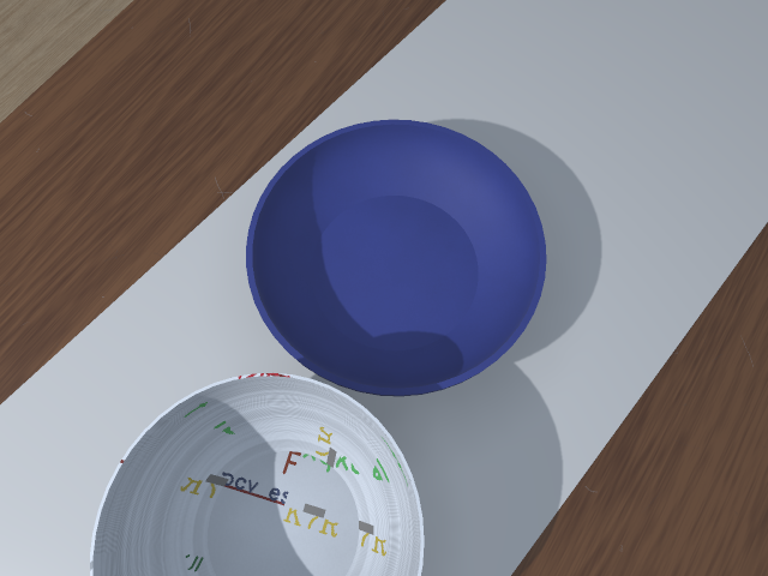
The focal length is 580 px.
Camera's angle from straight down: 20 deg
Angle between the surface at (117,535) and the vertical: 9 deg
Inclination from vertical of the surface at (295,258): 56 deg
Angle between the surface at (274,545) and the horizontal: 0 deg
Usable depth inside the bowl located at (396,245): 28 millimeters
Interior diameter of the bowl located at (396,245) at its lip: 124 millimeters
